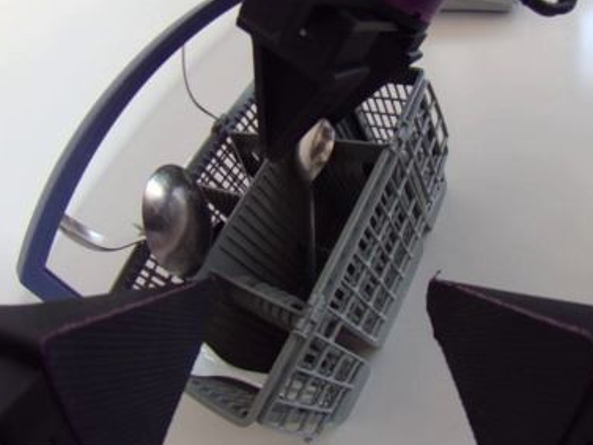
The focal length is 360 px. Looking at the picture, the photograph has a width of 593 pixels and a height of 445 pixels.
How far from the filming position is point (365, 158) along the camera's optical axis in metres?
0.204

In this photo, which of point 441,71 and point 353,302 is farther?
point 441,71

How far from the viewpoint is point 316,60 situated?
0.420ft

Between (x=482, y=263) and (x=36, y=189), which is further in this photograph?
(x=36, y=189)

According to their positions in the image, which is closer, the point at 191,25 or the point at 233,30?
the point at 191,25

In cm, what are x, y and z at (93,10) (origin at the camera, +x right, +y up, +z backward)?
(-40.6, 40.0, -52.2)

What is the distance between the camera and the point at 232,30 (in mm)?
741

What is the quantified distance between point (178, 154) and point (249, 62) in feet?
0.710

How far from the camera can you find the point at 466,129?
299 mm

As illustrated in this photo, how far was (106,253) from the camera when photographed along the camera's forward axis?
48.0cm

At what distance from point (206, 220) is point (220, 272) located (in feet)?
0.146

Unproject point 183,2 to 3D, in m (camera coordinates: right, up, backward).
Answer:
(-0.261, 0.480, -0.653)

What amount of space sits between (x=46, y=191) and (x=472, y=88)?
371 millimetres

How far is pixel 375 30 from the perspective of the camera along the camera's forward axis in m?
0.122

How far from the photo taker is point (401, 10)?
123mm

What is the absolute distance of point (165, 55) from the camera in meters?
0.129

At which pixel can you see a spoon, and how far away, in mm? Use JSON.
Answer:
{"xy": [173, 220], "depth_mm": 140}

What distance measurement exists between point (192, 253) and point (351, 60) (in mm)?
105
